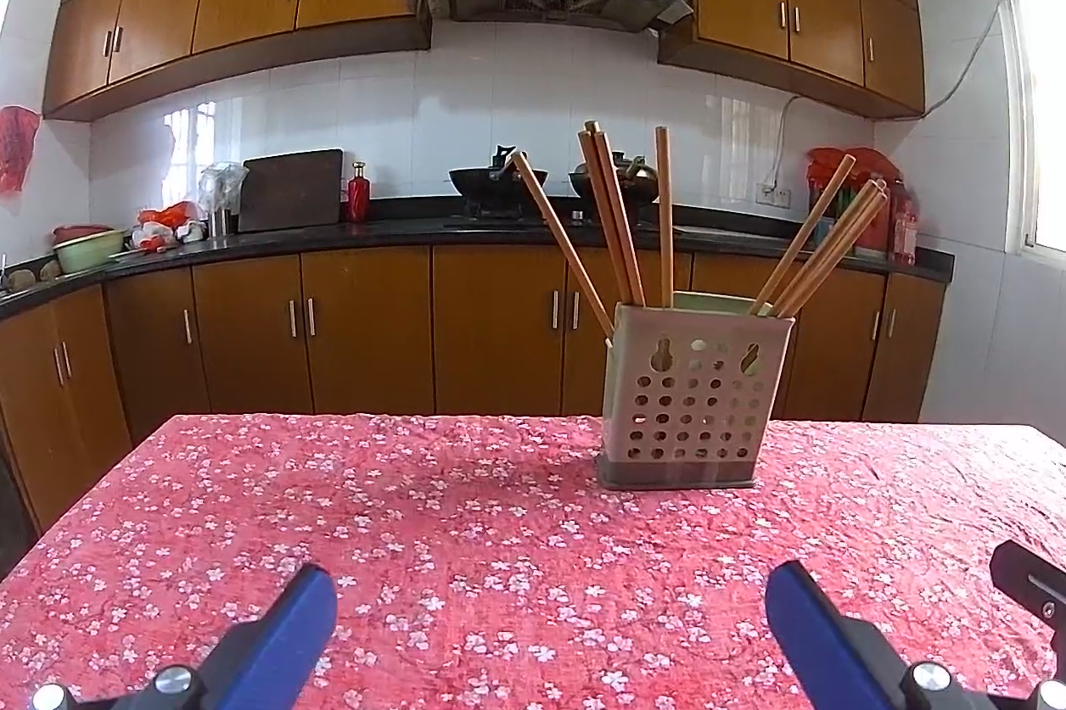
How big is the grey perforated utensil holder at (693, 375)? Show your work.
Physical size ~ 15.6 cm
Edges: (685, 488), (705, 294)
Size in pixels = sqrt((705 - 685)**2 + (488 - 294)**2) = 195 px
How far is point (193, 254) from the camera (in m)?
1.244
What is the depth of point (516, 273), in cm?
141.3
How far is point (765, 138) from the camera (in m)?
1.857
